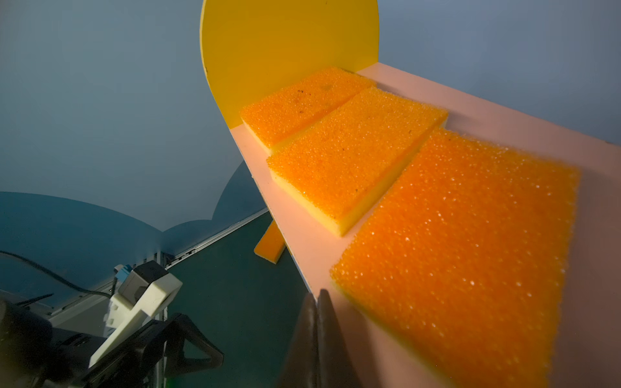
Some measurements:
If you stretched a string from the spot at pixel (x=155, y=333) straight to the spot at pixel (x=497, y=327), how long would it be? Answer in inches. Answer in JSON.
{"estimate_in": 13.2}
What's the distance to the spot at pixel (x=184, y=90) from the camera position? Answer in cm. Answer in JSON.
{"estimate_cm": 47.4}
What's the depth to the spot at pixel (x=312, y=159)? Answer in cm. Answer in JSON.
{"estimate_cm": 14.5}
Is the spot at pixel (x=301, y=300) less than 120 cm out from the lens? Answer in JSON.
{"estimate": true}
